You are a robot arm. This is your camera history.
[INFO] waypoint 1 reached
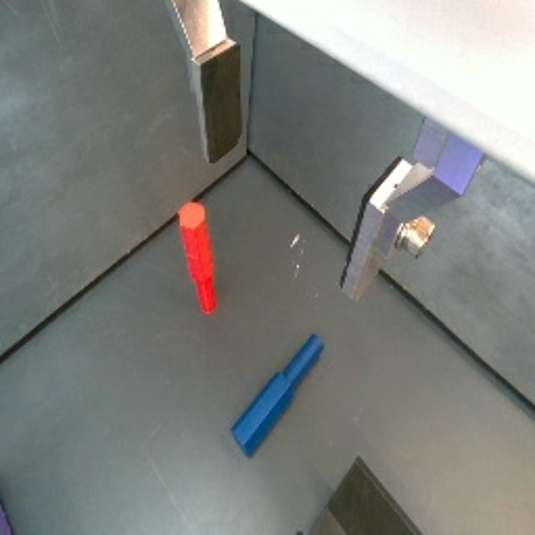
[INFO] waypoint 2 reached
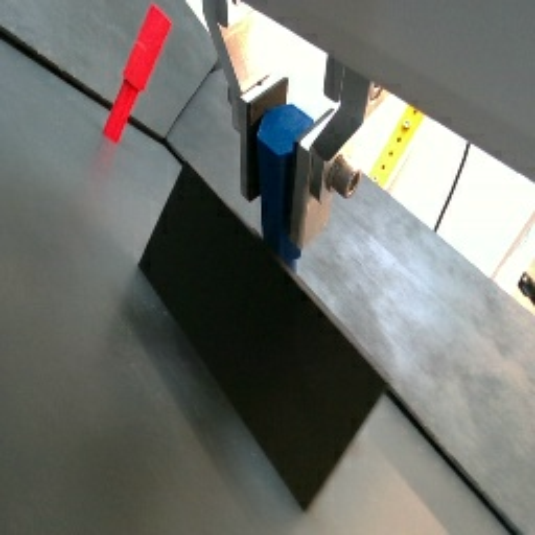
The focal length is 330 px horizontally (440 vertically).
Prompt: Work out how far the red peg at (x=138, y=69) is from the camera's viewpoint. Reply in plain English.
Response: The camera is 30 centimetres from the red peg at (x=138, y=69).

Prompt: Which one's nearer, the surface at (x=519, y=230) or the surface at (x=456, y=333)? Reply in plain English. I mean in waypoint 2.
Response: The surface at (x=456, y=333), I think.

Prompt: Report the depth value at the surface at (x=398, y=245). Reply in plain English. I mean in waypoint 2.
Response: I'd estimate 42 centimetres.

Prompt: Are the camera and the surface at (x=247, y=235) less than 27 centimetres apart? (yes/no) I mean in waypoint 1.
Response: no

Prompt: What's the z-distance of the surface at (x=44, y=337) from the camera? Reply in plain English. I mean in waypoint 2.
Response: Approximately 10 centimetres.

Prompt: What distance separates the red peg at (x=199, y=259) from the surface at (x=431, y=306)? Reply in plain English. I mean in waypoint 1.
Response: My estimate is 23 centimetres.

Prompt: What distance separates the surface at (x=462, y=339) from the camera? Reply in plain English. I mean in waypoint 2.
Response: Depth: 35 centimetres.

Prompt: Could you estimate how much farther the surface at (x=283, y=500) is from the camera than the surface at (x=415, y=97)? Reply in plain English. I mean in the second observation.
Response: Just about 5 centimetres.

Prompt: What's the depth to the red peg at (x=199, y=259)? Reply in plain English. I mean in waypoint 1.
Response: About 28 centimetres.

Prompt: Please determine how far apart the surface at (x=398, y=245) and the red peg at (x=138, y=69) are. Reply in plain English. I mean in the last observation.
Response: Around 33 centimetres, point to point.

